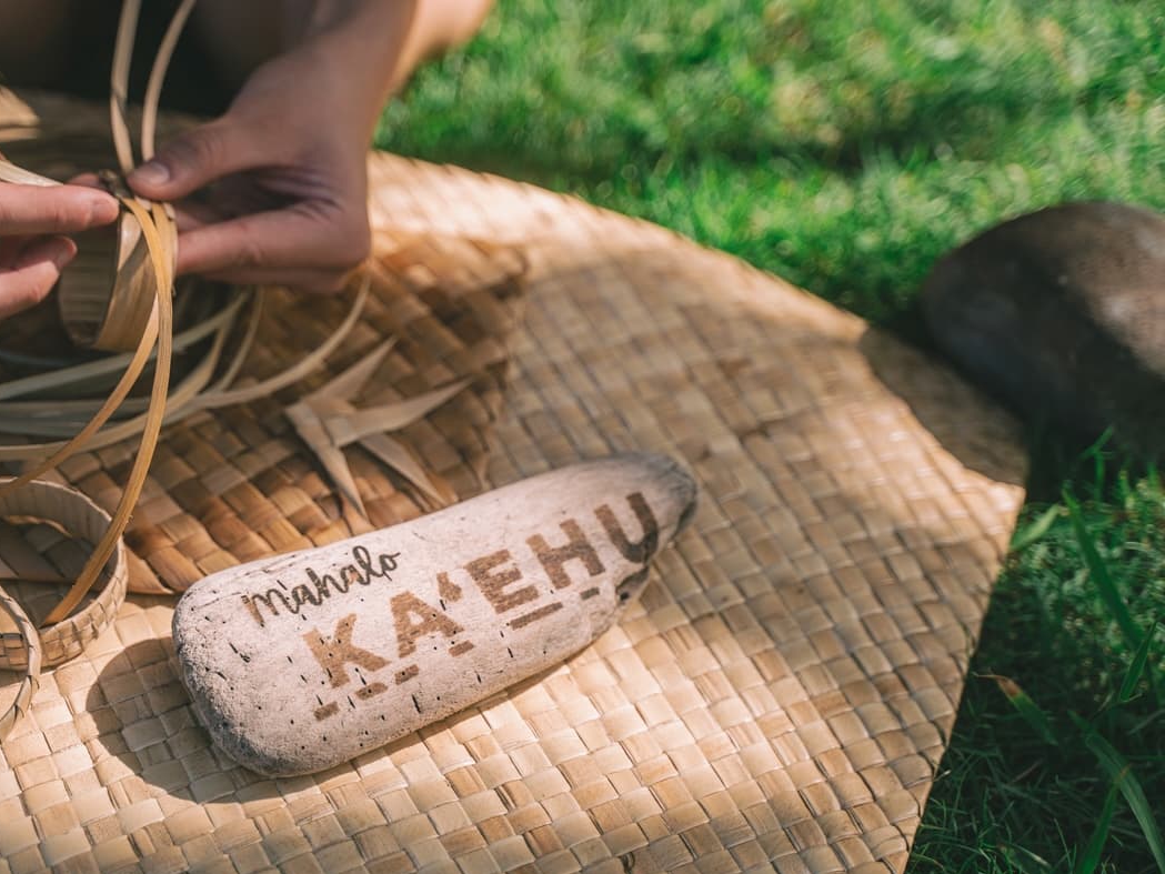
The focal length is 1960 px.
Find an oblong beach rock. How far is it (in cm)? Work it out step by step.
Position in the image: (420, 610)
Opposite edges: (196, 705), (692, 498)
Size in the image = √((692 − 196)² + (705 − 498)²) = 537 px
Real size ≈ 16.8 cm
Depth = focal length × real size / size in the image = 1960 × 16.8 / 537 = 61.3 cm
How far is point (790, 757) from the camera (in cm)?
62.7
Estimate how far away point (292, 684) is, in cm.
59.0
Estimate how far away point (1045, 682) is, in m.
0.69
